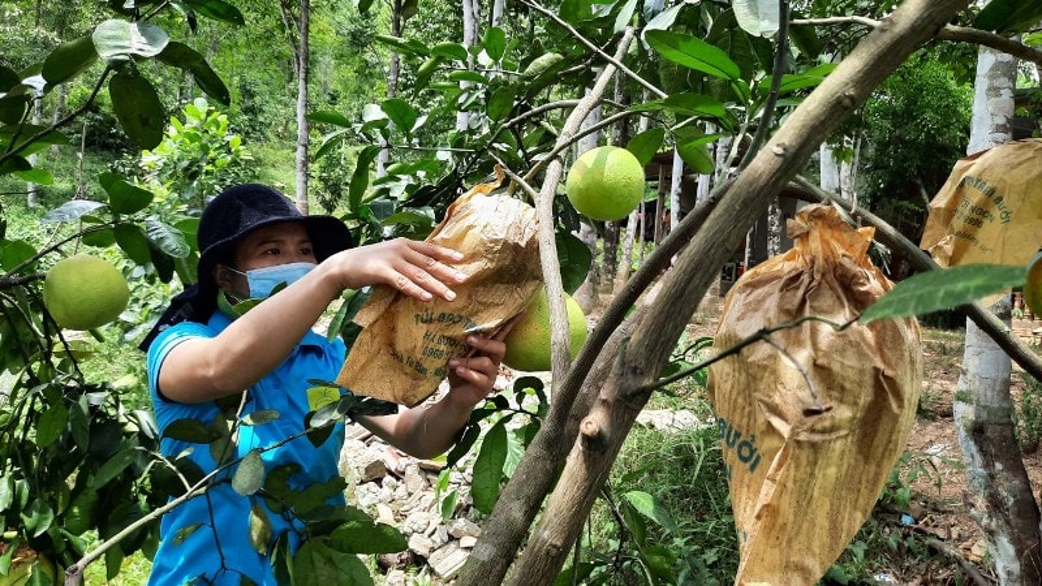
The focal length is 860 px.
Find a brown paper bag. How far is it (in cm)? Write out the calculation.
Location: (438, 323)
Opposite edges: (362, 393), (532, 209)
Size in pixels = √((532 - 362)² + (393 - 209)²) = 251 px
True size ≈ 25.4 cm
Depth = focal length · true size / size in pixels = 860 · 25.4 / 251 = 87.0 cm
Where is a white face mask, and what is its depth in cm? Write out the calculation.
Location: (274, 278)
Opposite edges: (248, 283), (314, 267)
Size in pixels = √((314 - 248)² + (283 - 267)²) = 68 px
True size ≈ 10.4 cm
Depth = focal length · true size / size in pixels = 860 · 10.4 / 68 = 131.5 cm
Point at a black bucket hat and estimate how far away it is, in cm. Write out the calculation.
Location: (227, 236)
Opposite edges: (141, 343), (295, 207)
Size in pixels = √((295 - 141)² + (343 - 207)²) = 205 px
True size ≈ 32.2 cm
Depth = focal length · true size / size in pixels = 860 · 32.2 / 205 = 135.1 cm
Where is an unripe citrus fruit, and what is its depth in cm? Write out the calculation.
Location: (538, 335)
Opposite edges: (504, 363), (577, 306)
Size in pixels = √((577 - 504)² + (363 - 306)²) = 93 px
True size ≈ 10.3 cm
Depth = focal length · true size / size in pixels = 860 · 10.3 / 93 = 95.2 cm
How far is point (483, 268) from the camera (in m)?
0.86
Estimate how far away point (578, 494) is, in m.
0.69
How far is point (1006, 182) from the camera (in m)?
0.84
